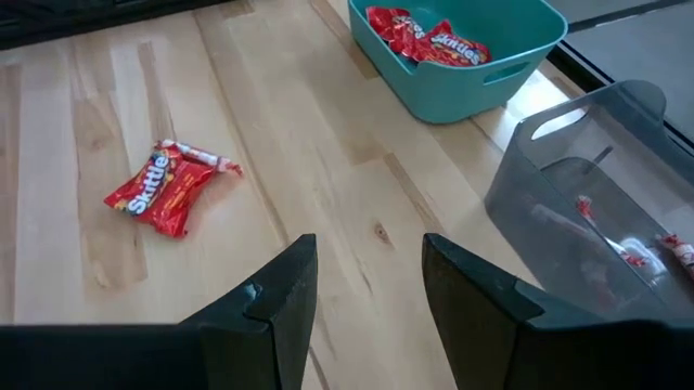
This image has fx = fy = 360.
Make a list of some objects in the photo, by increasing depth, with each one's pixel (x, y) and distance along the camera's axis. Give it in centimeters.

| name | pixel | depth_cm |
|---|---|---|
| wrapped candy | [683, 251] | 26.1 |
| wrapped candy | [582, 203] | 29.0 |
| gray translucent plastic bin | [583, 189] | 30.2 |
| teal plastic basket | [518, 35] | 34.5 |
| wrapped candy | [440, 46] | 37.0 |
| wrapped candy | [396, 26] | 39.4 |

